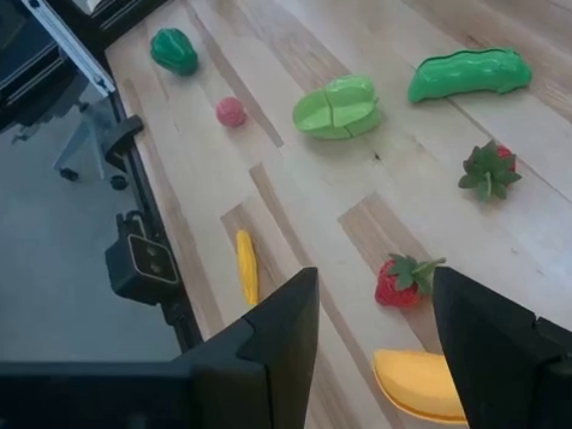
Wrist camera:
Carrying the strawberry at pixel x=404, y=284 to the yellow banana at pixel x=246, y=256 means a horizontal move to the left in the frame.
Horizontal move in the image needed to bring the green pod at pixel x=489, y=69 to the yellow banana: left.
The vertical direction in the picture that takes the green pod to the yellow banana is down.
Looking at the image, the green pod is positioned relative to the strawberry at pixel x=404, y=284 in this vertical direction: up.
